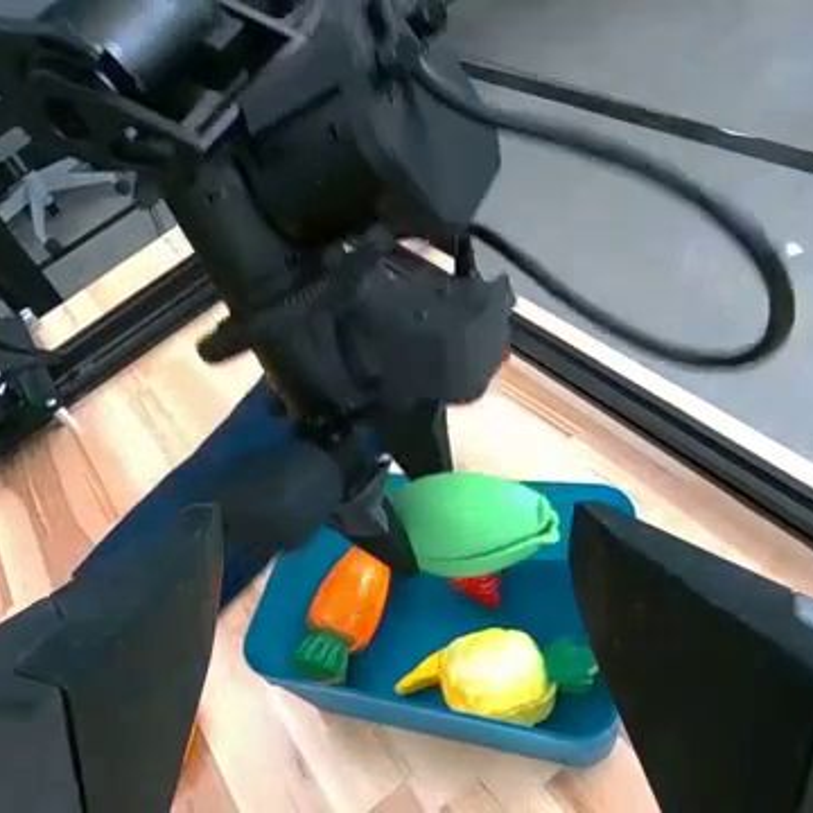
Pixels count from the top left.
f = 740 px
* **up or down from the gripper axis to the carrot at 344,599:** down
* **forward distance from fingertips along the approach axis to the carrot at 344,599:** 253 millimetres
